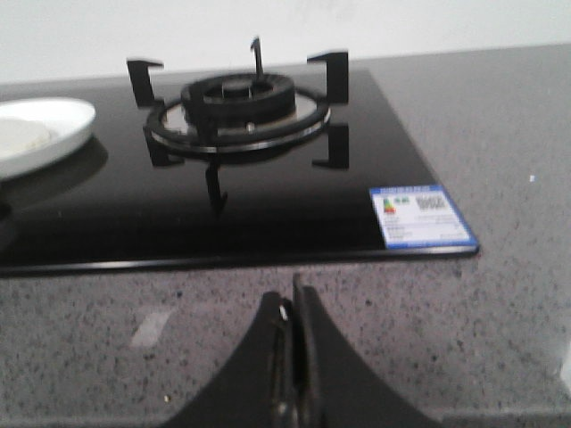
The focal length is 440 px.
Operator: Estimate the distance between the camera and pixel (239, 270).
(a) 8.4 cm (b) 14.0 cm (c) 39.1 cm (d) 23.4 cm
Robot: d
Operator: What's the distance to pixel (368, 385) from the camera position?
(a) 6.8 cm (b) 9.9 cm
Robot: a
Operator: Which is more close to camera, pixel (299, 352) or pixel (324, 413)?
(a) pixel (299, 352) (b) pixel (324, 413)
Robot: b
Operator: camera to pixel (249, 82) distance pls
(a) 30.0 cm (b) 21.0 cm (c) 60.9 cm (d) 42.7 cm
Robot: d
Operator: How far do you reckon pixel (396, 236) is from pixel (249, 82)?
(a) 49.7 cm (b) 25.1 cm (c) 98.5 cm (d) 195.0 cm
Robot: b
